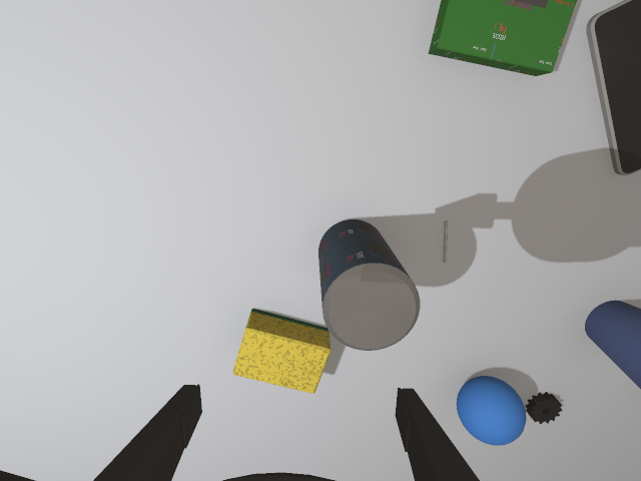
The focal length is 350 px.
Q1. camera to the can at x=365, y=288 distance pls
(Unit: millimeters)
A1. It's about 224 millimeters away.

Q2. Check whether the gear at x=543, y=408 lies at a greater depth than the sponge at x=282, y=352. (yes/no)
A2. yes

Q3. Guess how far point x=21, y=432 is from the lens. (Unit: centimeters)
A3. The depth is 40 centimeters.

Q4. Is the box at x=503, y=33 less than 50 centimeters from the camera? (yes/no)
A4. yes

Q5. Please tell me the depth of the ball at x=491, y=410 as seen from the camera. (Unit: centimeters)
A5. 34 centimeters.

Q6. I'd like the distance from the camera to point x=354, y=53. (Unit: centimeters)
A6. I'd estimate 29 centimeters.

